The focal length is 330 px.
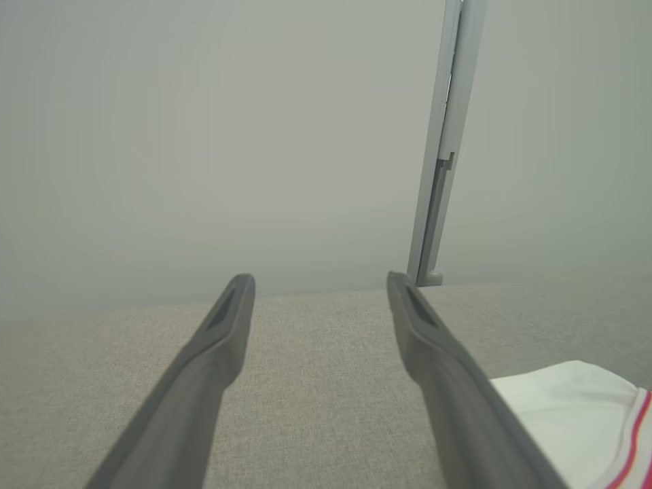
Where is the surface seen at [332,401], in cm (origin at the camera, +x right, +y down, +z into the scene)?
(0.5, 11.7, 24.3)

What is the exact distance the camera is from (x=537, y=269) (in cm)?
80.0

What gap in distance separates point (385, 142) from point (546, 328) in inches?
16.46

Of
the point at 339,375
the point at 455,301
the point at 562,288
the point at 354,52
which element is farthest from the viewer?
the point at 354,52

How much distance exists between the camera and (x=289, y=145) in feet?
1.950

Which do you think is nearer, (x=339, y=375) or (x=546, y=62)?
(x=339, y=375)

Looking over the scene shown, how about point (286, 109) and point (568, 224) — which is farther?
point (568, 224)

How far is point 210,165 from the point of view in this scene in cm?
57.8

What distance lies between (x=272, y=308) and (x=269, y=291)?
12.42 inches

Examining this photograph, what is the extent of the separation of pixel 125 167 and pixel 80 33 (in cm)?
19.4

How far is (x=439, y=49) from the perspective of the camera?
0.590 metres

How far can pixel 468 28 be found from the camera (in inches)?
23.23

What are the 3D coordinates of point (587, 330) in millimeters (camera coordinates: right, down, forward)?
(278, 91, 340)

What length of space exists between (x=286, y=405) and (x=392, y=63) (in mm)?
569

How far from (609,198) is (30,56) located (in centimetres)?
114.1

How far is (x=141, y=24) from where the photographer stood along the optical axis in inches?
19.23

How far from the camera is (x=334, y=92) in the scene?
0.579 meters

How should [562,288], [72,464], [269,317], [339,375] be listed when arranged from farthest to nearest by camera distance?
[562,288]
[269,317]
[339,375]
[72,464]

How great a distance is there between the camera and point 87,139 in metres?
0.523

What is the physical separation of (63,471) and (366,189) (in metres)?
0.576

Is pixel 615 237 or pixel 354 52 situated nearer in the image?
pixel 354 52

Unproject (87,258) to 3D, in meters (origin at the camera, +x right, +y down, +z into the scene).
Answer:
(-0.425, 0.025, 0.583)

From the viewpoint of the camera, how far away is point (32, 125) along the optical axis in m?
0.499
